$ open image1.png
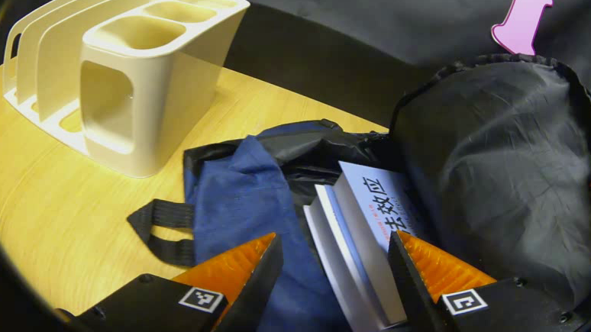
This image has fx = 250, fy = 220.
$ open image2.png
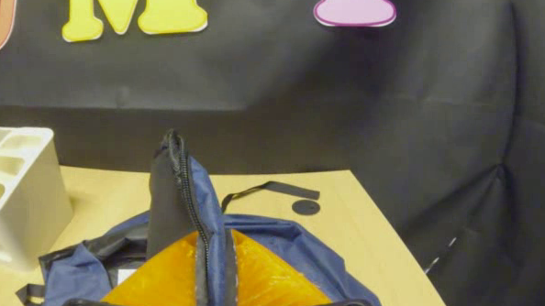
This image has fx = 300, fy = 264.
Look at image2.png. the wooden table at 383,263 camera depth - 41.9 cm
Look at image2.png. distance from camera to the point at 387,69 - 56.1 cm
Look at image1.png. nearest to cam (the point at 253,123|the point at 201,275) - The point at 201,275
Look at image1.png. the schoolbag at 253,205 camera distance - 21.5 cm
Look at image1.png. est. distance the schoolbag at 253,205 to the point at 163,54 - 15.9 cm
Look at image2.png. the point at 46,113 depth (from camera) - 57.8 cm
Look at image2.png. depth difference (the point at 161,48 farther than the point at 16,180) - 24.9 cm
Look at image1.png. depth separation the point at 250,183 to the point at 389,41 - 18.9 cm
